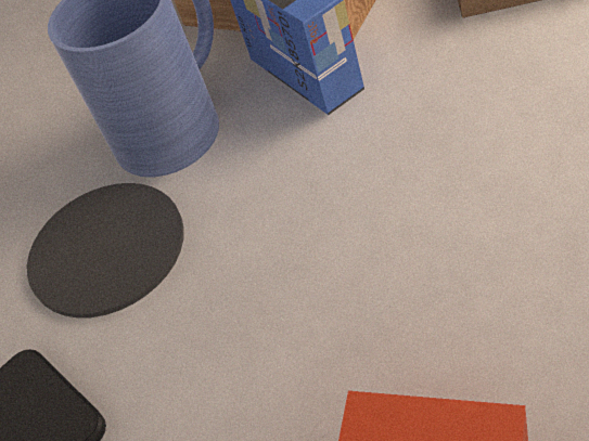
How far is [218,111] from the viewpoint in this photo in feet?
1.91

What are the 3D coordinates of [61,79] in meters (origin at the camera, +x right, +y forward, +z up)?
(-0.165, 0.644, 0.100)

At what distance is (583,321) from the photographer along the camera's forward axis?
42.8cm

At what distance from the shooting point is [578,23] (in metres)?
0.56

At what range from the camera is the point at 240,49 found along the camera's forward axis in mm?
617

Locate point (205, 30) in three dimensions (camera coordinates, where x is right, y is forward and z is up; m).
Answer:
(-0.056, 0.575, 0.119)

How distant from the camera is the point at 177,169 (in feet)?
1.82

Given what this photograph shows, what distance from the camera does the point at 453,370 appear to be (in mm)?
426

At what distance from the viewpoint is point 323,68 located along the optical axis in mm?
531

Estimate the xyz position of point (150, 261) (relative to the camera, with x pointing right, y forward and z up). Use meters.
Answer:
(-0.081, 0.508, -0.023)

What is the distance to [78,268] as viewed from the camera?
20.36 inches

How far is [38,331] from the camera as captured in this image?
0.50 m
